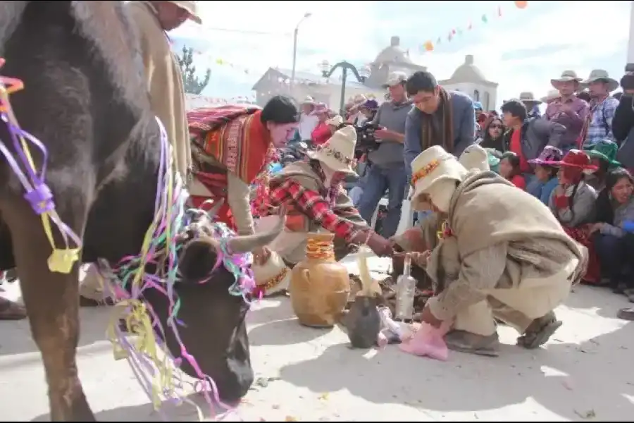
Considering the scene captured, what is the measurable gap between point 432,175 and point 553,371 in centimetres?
119

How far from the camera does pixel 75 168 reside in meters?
2.19

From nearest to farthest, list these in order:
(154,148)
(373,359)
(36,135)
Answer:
(36,135), (154,148), (373,359)

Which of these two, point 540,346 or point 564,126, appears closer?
point 540,346

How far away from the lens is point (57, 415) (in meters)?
2.16

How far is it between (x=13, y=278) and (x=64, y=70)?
2321 mm

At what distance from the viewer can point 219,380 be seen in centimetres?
250

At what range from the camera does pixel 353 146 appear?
14.6 ft

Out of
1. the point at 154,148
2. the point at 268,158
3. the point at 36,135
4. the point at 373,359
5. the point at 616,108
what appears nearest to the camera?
the point at 36,135

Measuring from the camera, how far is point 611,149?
5.80 m

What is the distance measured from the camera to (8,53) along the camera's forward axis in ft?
7.42

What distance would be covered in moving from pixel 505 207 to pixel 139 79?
1918 mm

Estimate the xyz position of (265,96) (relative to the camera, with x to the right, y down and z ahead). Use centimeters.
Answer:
(-191, -422, 2427)

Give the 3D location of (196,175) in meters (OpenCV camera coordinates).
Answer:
(-0.75, -0.22, 4.10)

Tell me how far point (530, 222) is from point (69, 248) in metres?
2.22

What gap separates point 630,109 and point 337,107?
21.2 metres

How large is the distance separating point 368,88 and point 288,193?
21.4 metres

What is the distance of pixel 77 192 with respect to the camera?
2.19 m

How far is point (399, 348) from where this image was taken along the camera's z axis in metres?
3.52

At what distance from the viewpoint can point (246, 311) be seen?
8.50 feet

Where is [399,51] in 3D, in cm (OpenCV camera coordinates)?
(342, -669, 2748)

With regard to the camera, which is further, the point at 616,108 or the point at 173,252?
the point at 616,108
